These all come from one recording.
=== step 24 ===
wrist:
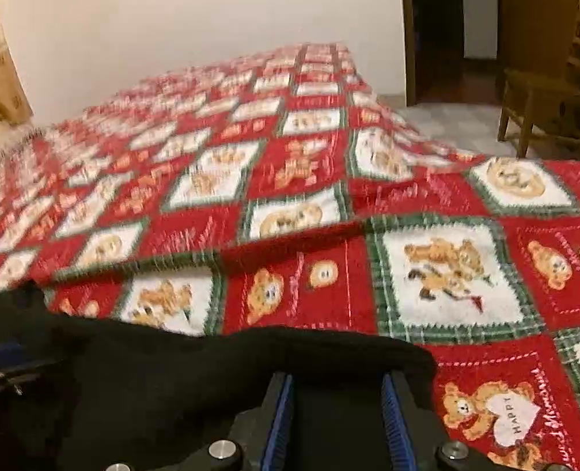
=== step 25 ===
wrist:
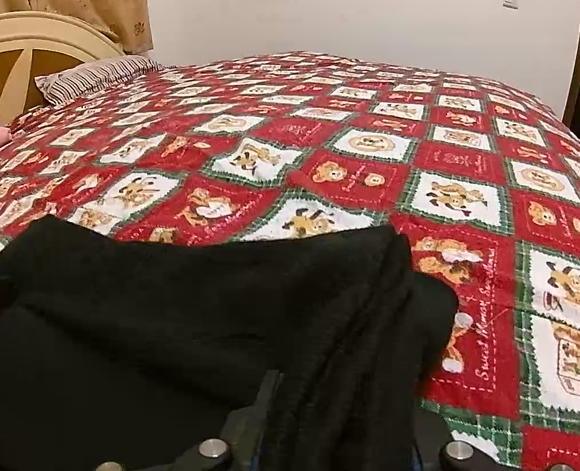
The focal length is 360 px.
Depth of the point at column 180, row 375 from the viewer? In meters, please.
Depth: 0.138 m.
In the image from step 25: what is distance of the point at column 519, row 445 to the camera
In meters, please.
The point at column 519, row 445 sits about 0.104 m away.
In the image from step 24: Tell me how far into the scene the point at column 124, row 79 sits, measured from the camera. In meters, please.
Maybe 1.972 m.
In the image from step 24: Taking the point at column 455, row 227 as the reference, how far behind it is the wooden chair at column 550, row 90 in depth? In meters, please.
That's about 0.984 m.
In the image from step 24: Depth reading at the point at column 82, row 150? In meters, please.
The point at column 82, row 150 sits about 0.682 m away.
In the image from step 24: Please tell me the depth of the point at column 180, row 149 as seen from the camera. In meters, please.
Maybe 0.498 m.
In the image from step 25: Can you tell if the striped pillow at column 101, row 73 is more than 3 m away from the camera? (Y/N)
N
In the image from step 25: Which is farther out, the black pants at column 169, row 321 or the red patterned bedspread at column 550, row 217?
The red patterned bedspread.
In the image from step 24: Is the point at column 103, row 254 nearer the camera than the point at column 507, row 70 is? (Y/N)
Y
